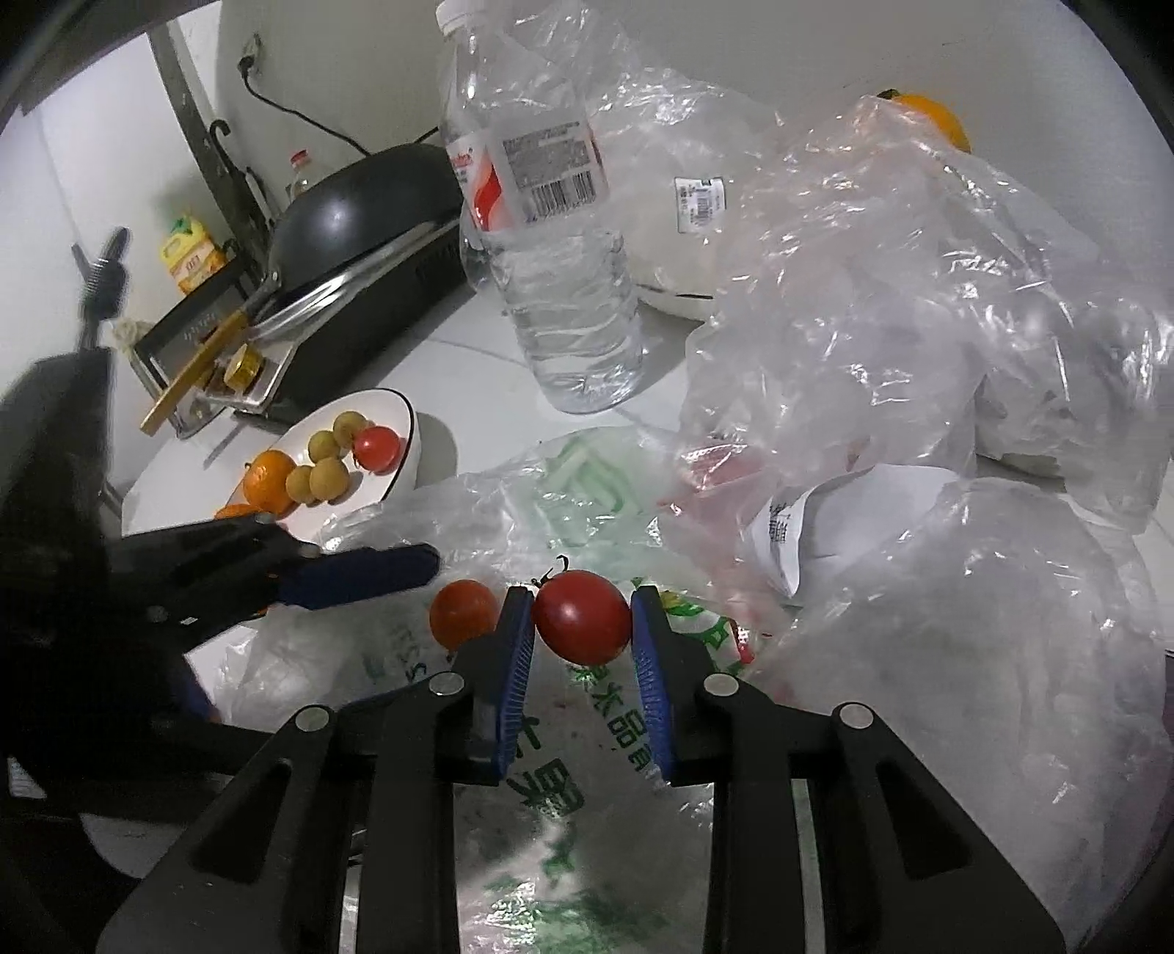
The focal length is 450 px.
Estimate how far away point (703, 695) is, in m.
0.07
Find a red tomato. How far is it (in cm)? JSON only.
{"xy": [580, 614], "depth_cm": 11.0}
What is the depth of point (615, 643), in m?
0.11
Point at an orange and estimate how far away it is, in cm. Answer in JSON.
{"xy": [263, 485], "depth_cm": 23.8}
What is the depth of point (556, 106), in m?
0.14
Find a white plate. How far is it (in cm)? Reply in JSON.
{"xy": [381, 405], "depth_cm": 26.9}
